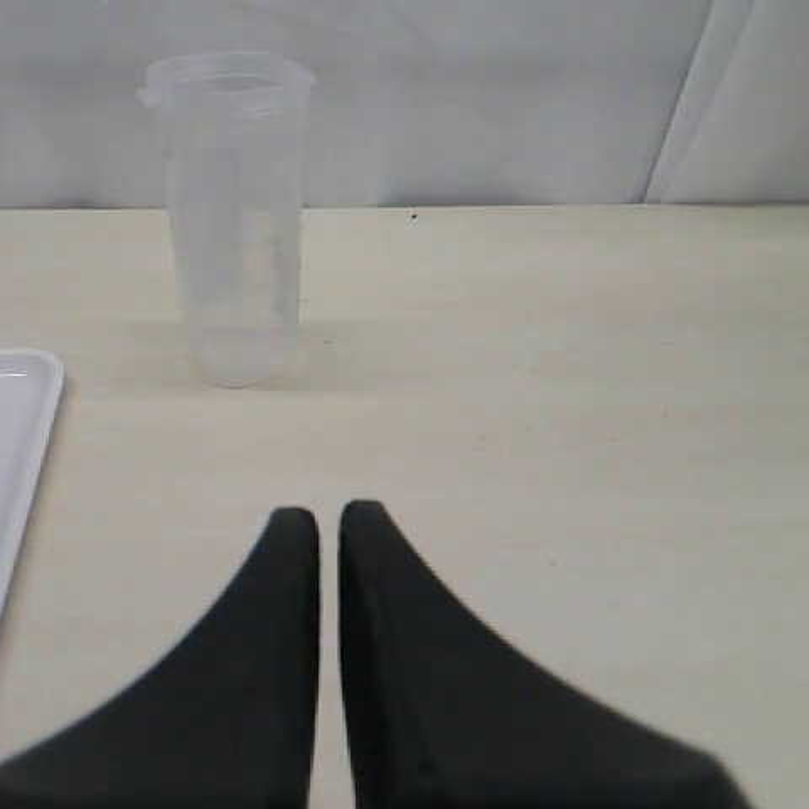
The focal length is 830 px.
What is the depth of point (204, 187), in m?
0.420
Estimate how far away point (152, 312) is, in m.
0.576
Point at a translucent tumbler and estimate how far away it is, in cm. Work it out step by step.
Pixel: (236, 235)
Opposite edges: (213, 381), (229, 52)
Apparent span = sqrt((229 - 213)**2 + (381 - 52)**2) = 329 px
Real span ~ 18.6 cm
Distance from the camera = focal length * real span / apparent span = 830 * 18.6 / 329 = 46.9 cm
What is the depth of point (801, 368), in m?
0.519
